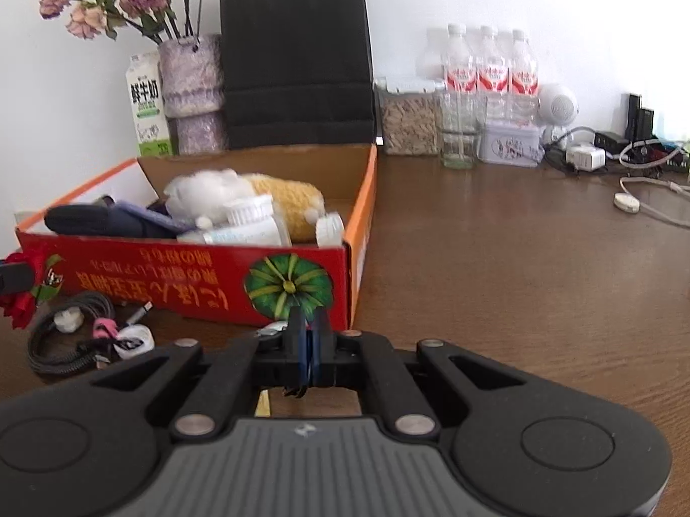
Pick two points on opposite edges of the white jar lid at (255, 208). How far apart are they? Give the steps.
True span ≈ 3.7 cm
Edge pixels: (226, 214), (273, 205)
Apparent span = √((273 - 226)² + (214 - 205)²) = 48 px
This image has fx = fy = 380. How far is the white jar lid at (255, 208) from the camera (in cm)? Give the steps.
Depth = focal length · true span / apparent span = 380 · 3.7 / 48 = 29.3 cm
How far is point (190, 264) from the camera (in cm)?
24.3
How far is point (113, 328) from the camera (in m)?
0.25
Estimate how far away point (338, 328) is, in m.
0.24
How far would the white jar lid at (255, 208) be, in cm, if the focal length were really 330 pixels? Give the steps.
Depth = focal length · true span / apparent span = 330 · 3.7 / 48 = 25.4 cm
